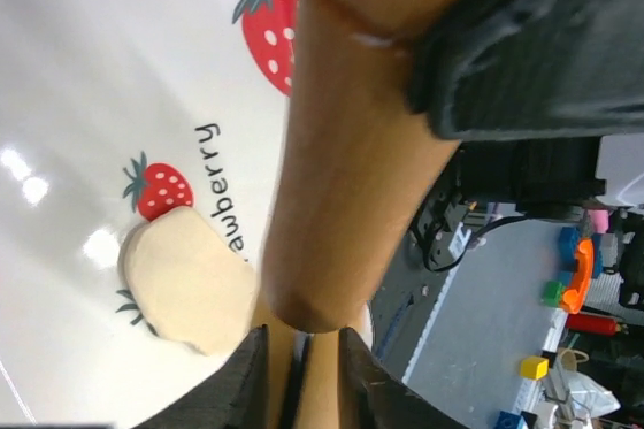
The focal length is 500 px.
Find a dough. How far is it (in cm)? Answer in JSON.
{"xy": [192, 283], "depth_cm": 28.5}
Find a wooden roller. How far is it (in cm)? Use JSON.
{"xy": [365, 158], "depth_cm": 7.6}
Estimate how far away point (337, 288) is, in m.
0.113
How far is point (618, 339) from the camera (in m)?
3.736
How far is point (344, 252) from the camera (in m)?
0.100
